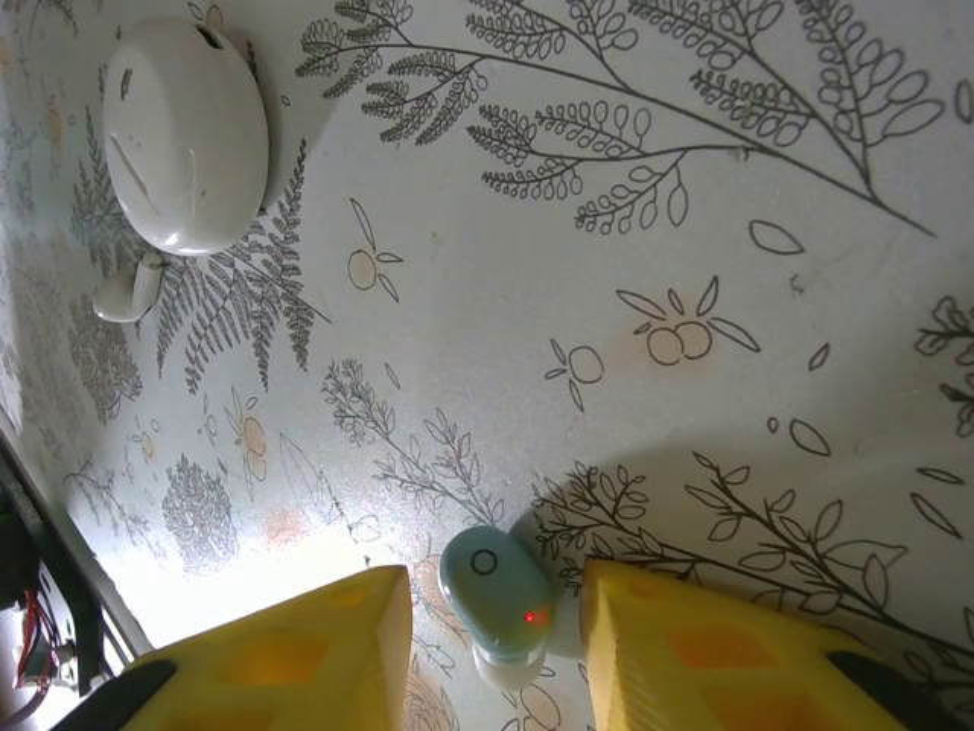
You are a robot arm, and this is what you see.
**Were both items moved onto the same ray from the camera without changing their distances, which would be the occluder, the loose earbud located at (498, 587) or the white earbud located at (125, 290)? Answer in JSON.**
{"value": "the loose earbud"}

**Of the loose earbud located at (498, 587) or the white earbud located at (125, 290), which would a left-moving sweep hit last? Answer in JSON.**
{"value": "the white earbud"}

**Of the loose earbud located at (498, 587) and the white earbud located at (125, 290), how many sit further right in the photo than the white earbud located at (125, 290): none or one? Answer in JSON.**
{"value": "one"}

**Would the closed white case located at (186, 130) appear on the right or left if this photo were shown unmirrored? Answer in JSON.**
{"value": "left"}

